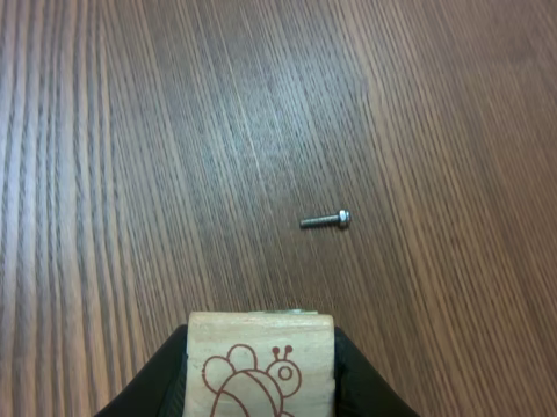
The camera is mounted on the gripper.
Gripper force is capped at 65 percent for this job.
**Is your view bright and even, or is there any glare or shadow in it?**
The light is moderate, with a soft pale sheen on the upper left part of the surface and darker areas elsewhere.

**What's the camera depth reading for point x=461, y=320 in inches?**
6.7 in

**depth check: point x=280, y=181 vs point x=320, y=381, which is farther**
Point x=280, y=181

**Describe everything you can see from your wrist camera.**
A small silver screw or bolt lies on a brown wood-grain surface. At the bottom edge, a pale block with a reddish-brown line drawing of a bee-like insect sits between two dark gripper fingers. The rest of the surface in view is clear.

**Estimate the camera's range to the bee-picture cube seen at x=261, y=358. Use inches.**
3.1 in

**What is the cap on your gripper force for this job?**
65 percent

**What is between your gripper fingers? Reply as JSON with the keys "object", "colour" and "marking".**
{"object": "block", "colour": "pale cream", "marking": "reddish-brown line drawing of a bee-like insect"}

